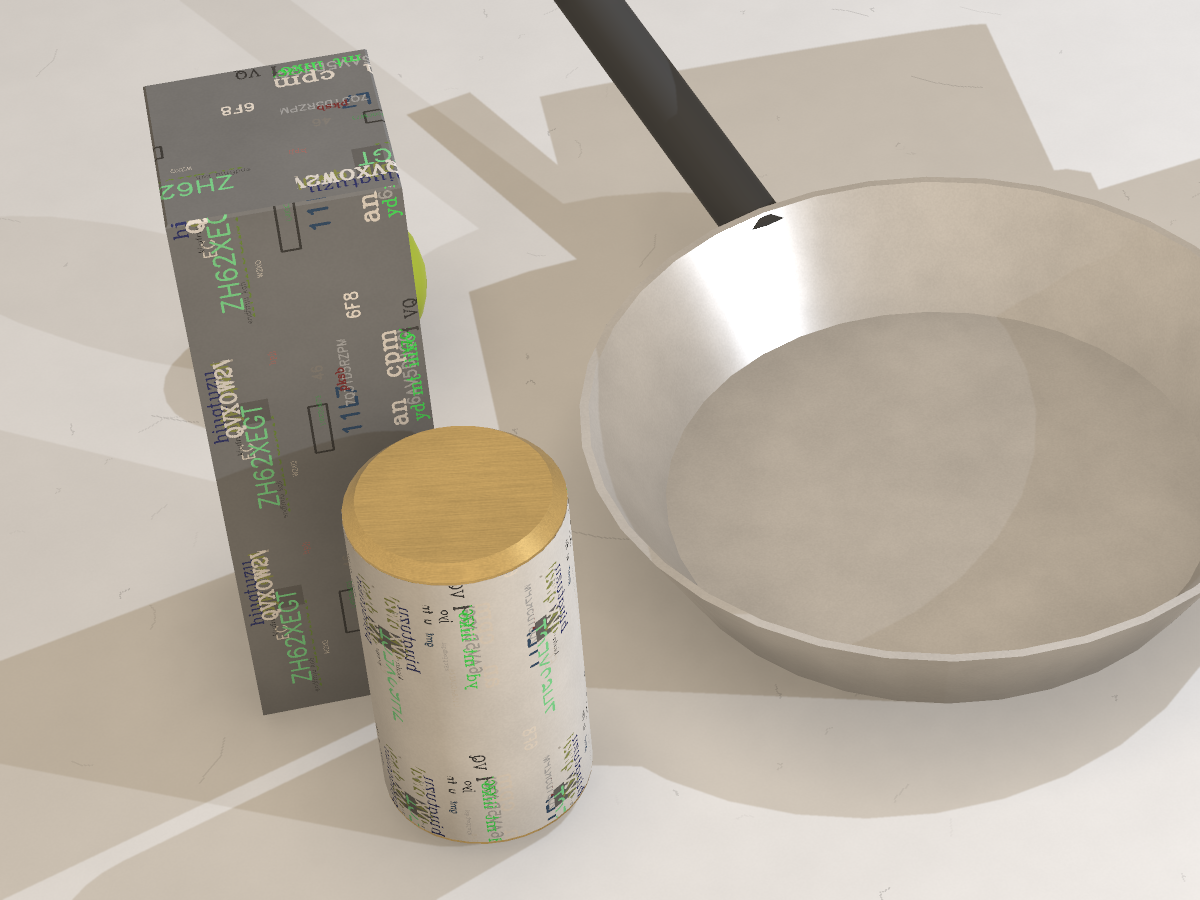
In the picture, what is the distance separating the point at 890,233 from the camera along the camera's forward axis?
1117 mm

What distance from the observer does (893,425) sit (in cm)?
108.0

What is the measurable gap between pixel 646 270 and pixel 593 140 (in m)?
0.085

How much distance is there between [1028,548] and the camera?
3.383ft

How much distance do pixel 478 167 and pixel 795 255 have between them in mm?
159

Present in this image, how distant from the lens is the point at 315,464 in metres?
0.934

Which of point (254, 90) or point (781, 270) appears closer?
point (254, 90)

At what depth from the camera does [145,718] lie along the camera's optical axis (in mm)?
1005

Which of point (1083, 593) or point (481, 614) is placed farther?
point (1083, 593)

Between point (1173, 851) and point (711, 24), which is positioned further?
point (711, 24)

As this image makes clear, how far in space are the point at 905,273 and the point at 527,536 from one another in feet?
0.942

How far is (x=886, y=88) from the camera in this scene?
123.2 centimetres

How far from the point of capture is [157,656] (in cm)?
102.5

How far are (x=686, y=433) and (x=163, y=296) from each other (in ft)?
0.712

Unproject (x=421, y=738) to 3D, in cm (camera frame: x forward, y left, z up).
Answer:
(92.4, 5.3, -8.6)

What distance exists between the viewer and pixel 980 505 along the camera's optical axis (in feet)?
3.437

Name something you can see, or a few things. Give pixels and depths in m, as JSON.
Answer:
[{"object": "can", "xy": [471, 631], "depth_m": 0.888}]

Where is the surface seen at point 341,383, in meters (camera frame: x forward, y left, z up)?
(0.915, 0.077, 0.020)
